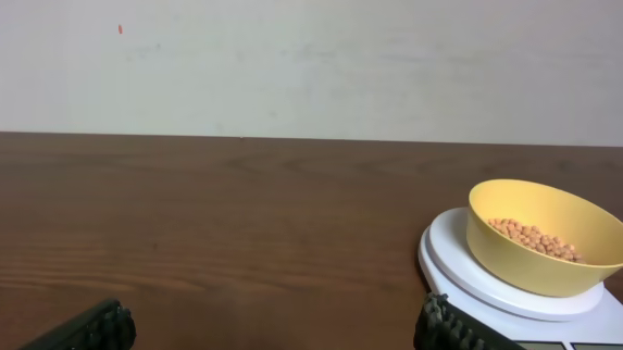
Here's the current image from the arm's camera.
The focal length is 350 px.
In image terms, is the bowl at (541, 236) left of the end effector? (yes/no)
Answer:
no
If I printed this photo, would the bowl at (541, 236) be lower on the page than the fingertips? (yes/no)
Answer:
No.
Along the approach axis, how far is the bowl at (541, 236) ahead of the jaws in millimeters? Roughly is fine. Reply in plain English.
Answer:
The bowl at (541, 236): 209 mm.
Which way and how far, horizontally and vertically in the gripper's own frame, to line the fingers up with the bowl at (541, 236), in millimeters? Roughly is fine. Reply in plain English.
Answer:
The gripper should go 248 mm right and 107 mm down.
